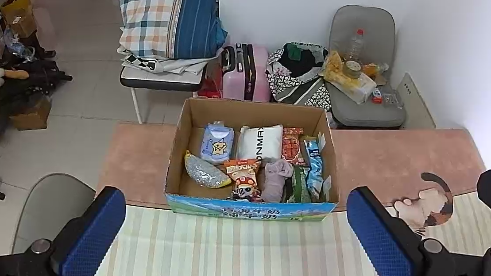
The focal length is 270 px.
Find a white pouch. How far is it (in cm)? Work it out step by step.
Location: (256, 142)
Opposite edges: (237, 142), (281, 142)
Size in the image = 281 - 237 = 44 px
Real size ≈ 10.5 cm
Depth = focal length × real size / size in the image = 270 × 10.5 / 44 = 64.4 cm
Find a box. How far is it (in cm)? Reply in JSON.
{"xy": [189, 198], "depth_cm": 47.8}
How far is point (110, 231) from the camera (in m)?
0.09
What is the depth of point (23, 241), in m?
0.35
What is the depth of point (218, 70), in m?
1.35
